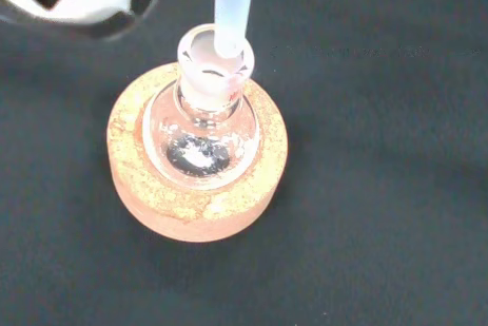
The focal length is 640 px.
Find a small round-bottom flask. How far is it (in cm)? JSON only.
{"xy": [199, 121], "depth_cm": 25.2}
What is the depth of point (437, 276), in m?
0.31
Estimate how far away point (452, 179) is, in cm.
33.3
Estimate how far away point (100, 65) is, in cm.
31.7
